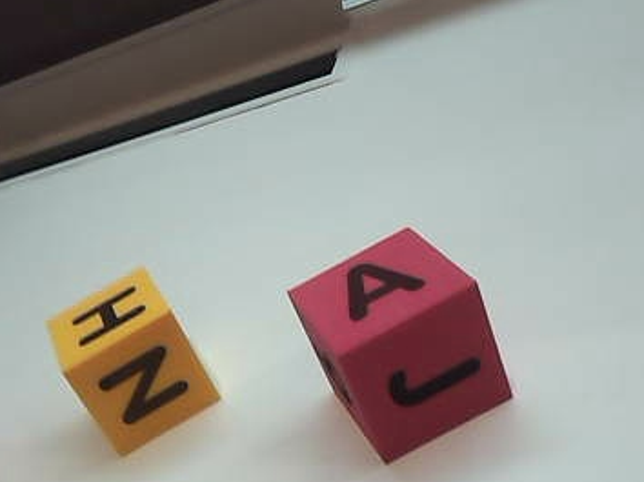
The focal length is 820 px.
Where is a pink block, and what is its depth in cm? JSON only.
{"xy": [401, 342], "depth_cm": 26.2}
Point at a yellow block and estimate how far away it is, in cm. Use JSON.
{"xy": [131, 362], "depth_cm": 33.2}
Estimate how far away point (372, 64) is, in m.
0.588
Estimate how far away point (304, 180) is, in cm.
48.6
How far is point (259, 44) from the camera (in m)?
0.687
